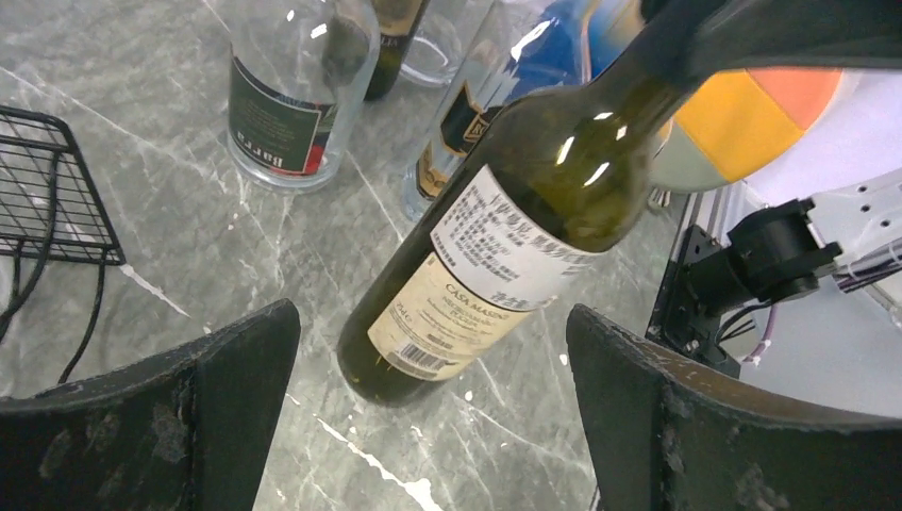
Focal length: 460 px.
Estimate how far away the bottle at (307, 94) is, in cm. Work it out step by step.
Physical span ≈ 8.7 cm
Edge pixels: (230, 93), (363, 96)
Span in the image = √((363 - 230)² + (96 - 93)²) = 133 px
Distance from the camera = focal length × physical span / span in the image = 460 × 8.7 / 133 = 30.1 cm
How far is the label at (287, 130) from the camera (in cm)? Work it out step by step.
Physical span ≈ 7.1 cm
Edge pixels: (229, 101), (324, 149)
Span in the image = √((324 - 229)² + (149 - 101)²) = 106 px
Distance from the camera = focal length × physical span / span in the image = 460 × 7.1 / 106 = 30.8 cm
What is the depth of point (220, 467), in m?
0.098
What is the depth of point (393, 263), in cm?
24.3
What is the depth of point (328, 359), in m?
0.336
